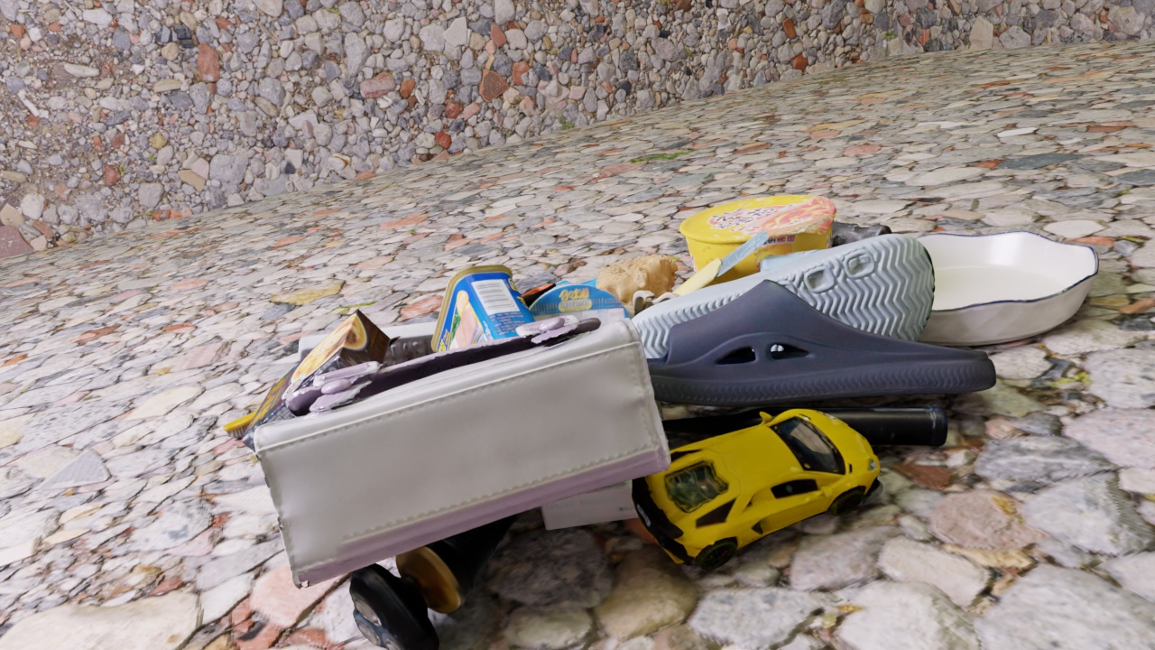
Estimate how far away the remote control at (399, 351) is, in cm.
79.3
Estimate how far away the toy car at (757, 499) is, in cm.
47.9
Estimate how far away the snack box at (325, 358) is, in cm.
71.3
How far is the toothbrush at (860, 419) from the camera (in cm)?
54.2
